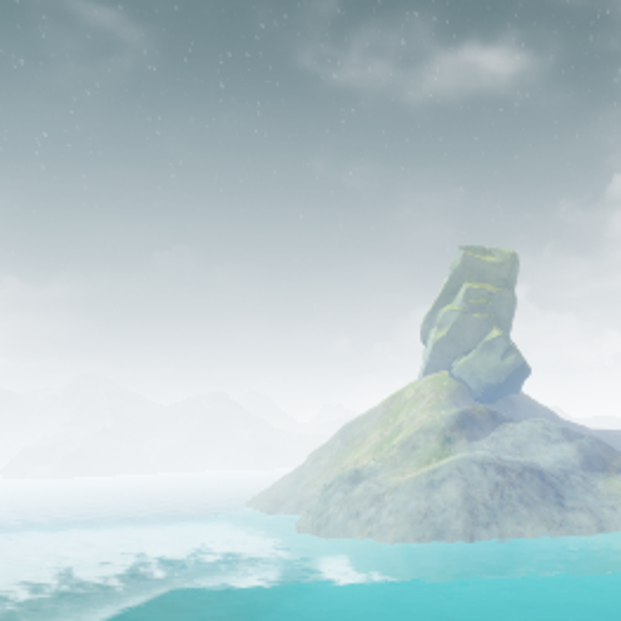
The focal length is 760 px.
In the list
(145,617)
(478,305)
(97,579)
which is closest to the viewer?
(145,617)

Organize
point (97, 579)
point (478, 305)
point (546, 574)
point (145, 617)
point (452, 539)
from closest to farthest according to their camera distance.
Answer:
point (546, 574), point (452, 539), point (145, 617), point (97, 579), point (478, 305)

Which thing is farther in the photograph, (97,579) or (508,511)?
(97,579)

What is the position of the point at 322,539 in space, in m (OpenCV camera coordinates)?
(0.79, 14.16, 45.13)

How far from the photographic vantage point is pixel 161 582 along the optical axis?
201 feet

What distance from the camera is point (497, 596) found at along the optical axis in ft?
109

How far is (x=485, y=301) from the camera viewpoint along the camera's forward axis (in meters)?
74.7

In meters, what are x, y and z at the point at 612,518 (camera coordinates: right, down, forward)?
(17.54, 12.12, 40.37)

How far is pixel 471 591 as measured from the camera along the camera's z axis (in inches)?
1331

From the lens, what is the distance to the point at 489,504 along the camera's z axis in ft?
135

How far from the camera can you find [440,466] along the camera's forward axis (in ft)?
146

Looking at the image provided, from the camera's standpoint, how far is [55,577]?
67955 millimetres

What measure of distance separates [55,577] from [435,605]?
44755mm

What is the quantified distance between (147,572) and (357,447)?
2092 cm

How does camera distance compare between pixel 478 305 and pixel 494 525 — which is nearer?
pixel 494 525

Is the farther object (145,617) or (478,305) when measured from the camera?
(478,305)

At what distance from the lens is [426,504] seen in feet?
138

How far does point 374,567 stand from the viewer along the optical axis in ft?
125

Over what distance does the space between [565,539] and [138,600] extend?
32.9 meters

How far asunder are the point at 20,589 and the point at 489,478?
4458cm

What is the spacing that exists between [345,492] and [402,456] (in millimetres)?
4964

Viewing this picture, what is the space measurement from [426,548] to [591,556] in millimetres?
8893

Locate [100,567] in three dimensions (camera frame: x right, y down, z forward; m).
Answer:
(-18.05, 23.16, 68.31)
